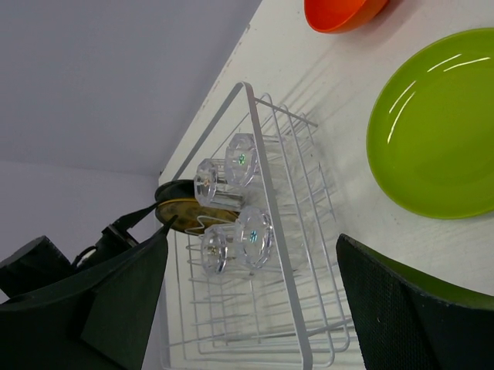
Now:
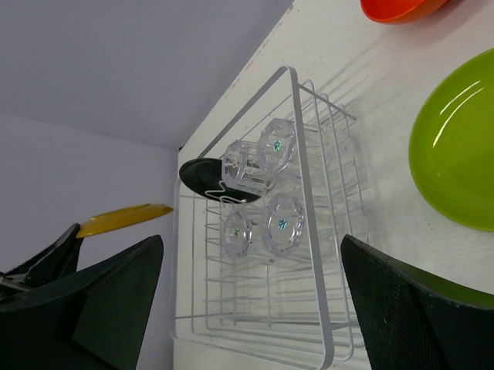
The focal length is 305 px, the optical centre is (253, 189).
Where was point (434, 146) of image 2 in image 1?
[388, 142]
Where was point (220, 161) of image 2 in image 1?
[192, 181]
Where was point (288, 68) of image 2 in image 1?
[243, 84]
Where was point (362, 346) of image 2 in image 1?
[348, 350]
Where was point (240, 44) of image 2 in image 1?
[205, 66]
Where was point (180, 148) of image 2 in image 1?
[160, 173]
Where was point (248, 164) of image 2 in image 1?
[220, 181]
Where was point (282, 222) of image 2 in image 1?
[253, 234]
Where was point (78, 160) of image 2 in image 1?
[55, 196]
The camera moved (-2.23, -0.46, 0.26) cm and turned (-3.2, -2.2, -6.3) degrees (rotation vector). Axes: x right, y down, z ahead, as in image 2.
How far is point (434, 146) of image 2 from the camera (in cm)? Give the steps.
Same point in image 1: (388, 142)
Lens distortion: small
With the camera's turn undone = (388, 142) rotated by (3.2, 2.2, 6.3) degrees = (409, 140)
Parallax in x = 409 − 434 = -25 px
Pixels from centre = 409 − 253 = 156 px
Depth = (focal length × move right − pixels from centre × move ahead) ÷ parallax = (305 × (-2.23) − 156 × 0.26) ÷ (-25) = (-680.15 − 40.56) ÷ (-25) = -720.71 ÷ (-25) = 28.8 cm
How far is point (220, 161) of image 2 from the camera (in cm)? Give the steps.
Same point in image 1: (192, 181)
Lens distortion: small
With the camera's turn undone = (192, 181) rotated by (3.2, 2.2, 6.3) degrees = (206, 158)
Parallax in x = 206 − 220 = -14 px
Pixels from centre = 206 − 253 = -47 px
Depth = (focal length × move right − pixels from centre × move ahead) ÷ parallax = (305 × (-2.23) − (-47) × 0.26) ÷ (-14) = (-680.15 − (-12.22)) ÷ (-14) = -667.93 ÷ (-14) = 47.7 cm
